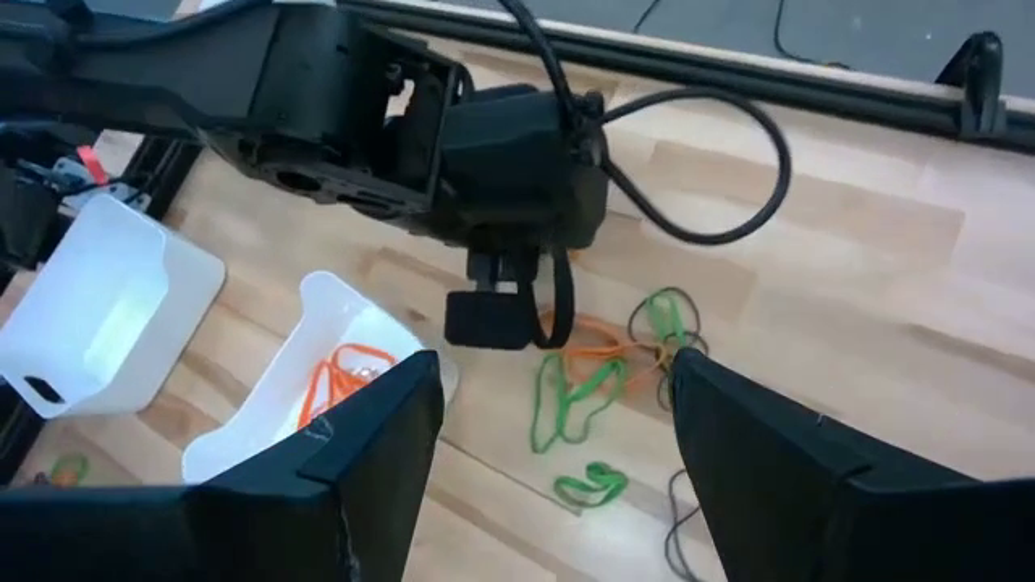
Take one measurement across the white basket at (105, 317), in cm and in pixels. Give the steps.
Physical size ≈ 20.6 cm
Edge pixels: (45, 415), (161, 227)
Size in the image = sqrt((161 - 45)^2 + (415 - 227)^2) = 221 px
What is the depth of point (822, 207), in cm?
39.5
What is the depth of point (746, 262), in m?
0.401
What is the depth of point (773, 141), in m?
0.419
